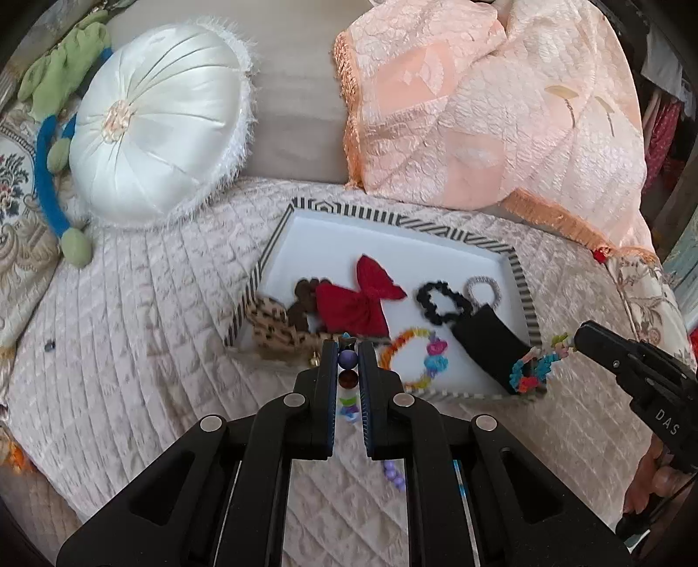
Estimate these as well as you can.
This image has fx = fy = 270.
<question>What's the camera depth reading for the surface at (542, 423) in m? Just the number.</question>
<answer>0.220</answer>
<question>Estimate how far from the lens the surface at (304, 513) is. Use m. Just the number.</question>
<answer>0.163</answer>
<question>What distance is the surface at (470, 347) from the camera at in m? Just the number.</question>
<answer>0.265</answer>
<question>Give me the depth of the surface at (392, 489). Use m. Just the number.</question>
<answer>0.182</answer>
<question>In three-dimensional space, how far apart are the surface at (470, 347) and the surface at (392, 489) in m? Just the number.</question>
<answer>0.166</answer>
<question>What is the Euclidean distance between the surface at (428, 269) and the surface at (378, 111) in m? Just the number.</question>
<answer>0.237</answer>
<question>Depth estimate for the surface at (428, 269), please. Use m. Just the number.</question>
<answer>0.342</answer>
